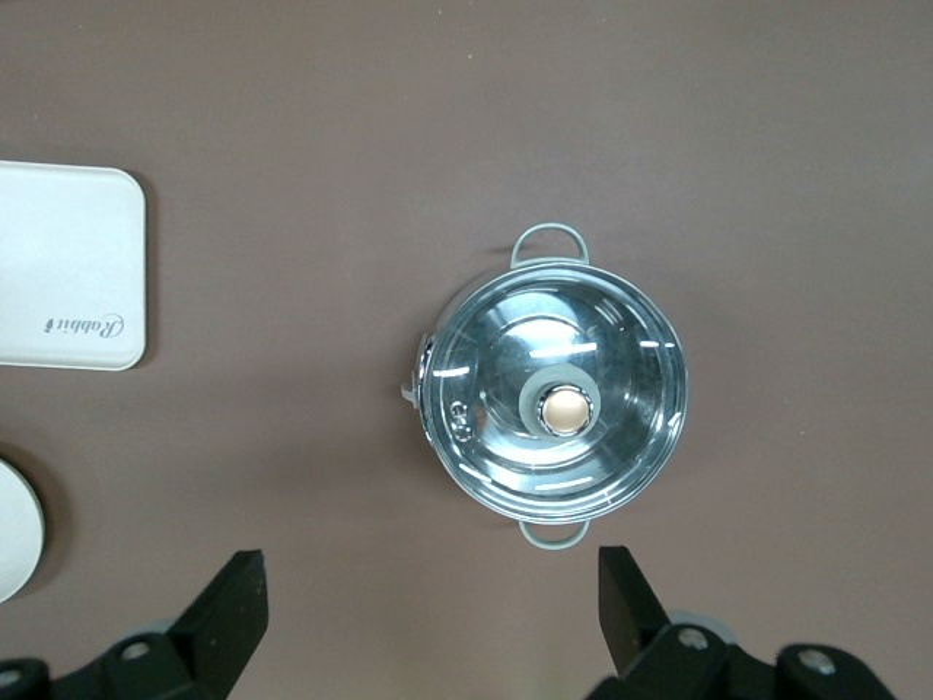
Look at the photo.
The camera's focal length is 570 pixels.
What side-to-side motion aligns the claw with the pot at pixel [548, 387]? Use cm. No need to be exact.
8 cm to the right to line up with the pot at pixel [548, 387].
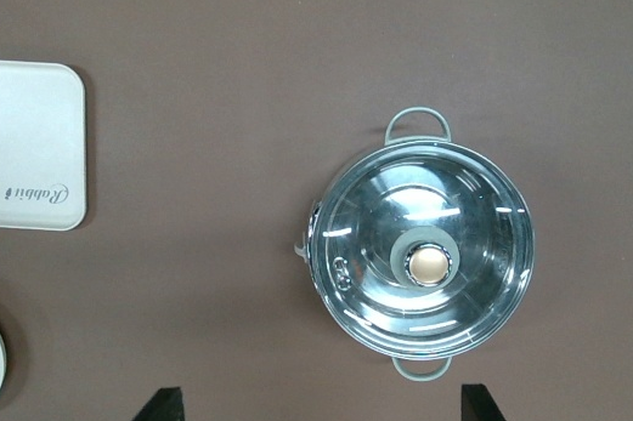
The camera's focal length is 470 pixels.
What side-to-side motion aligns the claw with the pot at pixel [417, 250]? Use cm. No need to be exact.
7 cm to the right to line up with the pot at pixel [417, 250].
